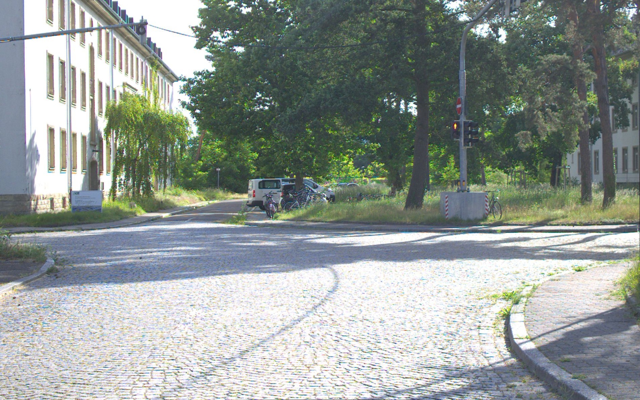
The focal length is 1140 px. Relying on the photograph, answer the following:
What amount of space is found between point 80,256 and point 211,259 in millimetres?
3285

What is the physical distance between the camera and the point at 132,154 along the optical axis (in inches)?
2692

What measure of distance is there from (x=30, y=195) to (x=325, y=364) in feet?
136

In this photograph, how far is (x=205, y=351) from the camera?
1024cm

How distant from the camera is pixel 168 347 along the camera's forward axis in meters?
10.7

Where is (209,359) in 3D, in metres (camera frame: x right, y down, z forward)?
(-0.94, 1.40, 9.86)

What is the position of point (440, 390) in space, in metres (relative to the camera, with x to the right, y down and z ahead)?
(0.93, 1.47, 8.70)

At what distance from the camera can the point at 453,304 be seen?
1445cm

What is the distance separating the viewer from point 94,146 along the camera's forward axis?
209 ft

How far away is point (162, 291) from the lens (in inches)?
632

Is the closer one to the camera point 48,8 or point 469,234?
point 469,234

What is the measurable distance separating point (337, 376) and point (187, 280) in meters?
8.78

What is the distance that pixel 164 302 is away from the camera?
1463 cm

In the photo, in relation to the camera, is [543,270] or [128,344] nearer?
[128,344]

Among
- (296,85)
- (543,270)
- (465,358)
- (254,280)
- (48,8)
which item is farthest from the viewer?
(296,85)

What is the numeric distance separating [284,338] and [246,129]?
46258 mm

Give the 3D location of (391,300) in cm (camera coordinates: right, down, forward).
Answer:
(95, 135, 1484)

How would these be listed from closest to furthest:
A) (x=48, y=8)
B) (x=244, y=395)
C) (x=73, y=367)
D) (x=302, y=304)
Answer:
1. (x=244, y=395)
2. (x=73, y=367)
3. (x=302, y=304)
4. (x=48, y=8)

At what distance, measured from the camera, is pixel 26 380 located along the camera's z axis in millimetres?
8900

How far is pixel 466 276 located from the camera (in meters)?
18.5

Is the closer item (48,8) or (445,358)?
(445,358)

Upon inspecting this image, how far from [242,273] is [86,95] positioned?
44311mm

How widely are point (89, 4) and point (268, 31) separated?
35.9 feet
